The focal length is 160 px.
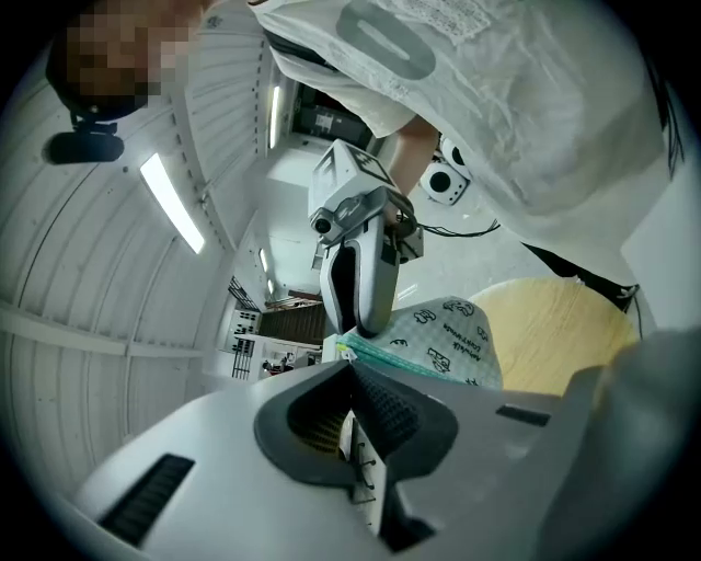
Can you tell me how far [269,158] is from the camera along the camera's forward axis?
3007 mm

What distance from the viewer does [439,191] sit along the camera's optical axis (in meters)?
1.405

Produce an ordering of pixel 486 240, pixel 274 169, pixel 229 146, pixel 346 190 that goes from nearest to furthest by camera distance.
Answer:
pixel 346 190, pixel 486 240, pixel 229 146, pixel 274 169

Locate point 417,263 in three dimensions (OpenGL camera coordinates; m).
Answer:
(0.832, 0.209, -1.911)

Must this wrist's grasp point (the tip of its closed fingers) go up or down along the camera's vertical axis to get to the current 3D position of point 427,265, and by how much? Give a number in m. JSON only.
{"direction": "up", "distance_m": 0.222}

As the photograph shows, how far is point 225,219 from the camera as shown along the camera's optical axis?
259.5 centimetres

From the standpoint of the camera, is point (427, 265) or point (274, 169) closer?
point (427, 265)

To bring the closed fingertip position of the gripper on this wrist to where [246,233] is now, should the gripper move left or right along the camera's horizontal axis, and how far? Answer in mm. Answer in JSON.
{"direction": "left", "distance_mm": 2308}

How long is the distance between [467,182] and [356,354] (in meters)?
1.979

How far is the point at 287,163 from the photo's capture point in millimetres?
3098

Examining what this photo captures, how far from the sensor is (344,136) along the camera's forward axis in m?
4.039

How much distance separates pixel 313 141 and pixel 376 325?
561.6 centimetres

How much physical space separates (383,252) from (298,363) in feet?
11.014

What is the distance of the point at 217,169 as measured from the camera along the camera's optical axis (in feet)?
6.064

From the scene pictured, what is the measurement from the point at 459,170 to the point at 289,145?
440.2 centimetres

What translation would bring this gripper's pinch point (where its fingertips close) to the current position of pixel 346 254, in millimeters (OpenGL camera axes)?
(-11, 82, -67)

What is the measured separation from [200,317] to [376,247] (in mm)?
3547

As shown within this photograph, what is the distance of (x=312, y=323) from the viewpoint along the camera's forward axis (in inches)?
217.17

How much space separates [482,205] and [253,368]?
883.6cm

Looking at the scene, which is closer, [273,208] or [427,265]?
[427,265]

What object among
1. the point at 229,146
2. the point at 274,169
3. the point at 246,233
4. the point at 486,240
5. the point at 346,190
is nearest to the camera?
the point at 346,190

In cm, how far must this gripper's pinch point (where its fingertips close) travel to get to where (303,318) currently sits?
604.1

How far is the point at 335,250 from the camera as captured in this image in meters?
0.180

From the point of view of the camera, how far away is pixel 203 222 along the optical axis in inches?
78.11

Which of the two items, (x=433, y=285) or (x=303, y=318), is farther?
(x=303, y=318)

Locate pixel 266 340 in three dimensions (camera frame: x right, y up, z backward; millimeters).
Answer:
(-2639, -1912, -4830)

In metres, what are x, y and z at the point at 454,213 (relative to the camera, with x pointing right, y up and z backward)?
(1.103, 0.712, -1.500)
